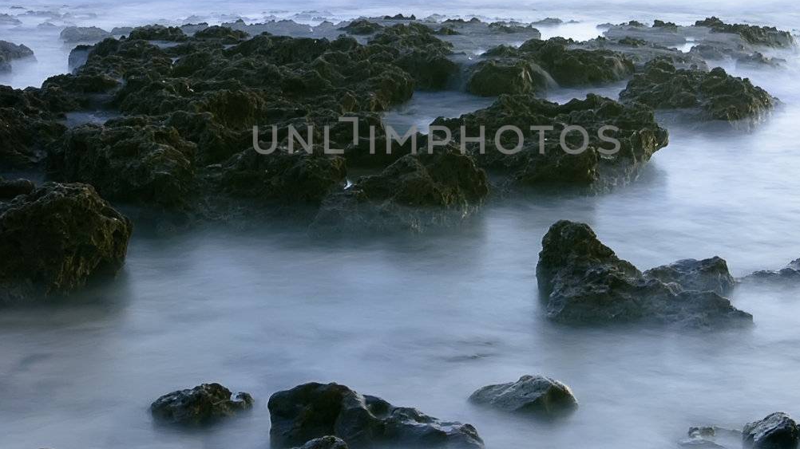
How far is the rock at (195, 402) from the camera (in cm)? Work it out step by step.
Edges: (154, 418), (250, 394)
Physical size ≈ 37.0 cm
Size in pixels = √((250 − 154)² + (418 − 394)²) = 99 px
Focal length ≈ 1160 px
Distance = focal length × physical size / size in pixels = 1160 × 37.0 / 99 = 433.5 cm
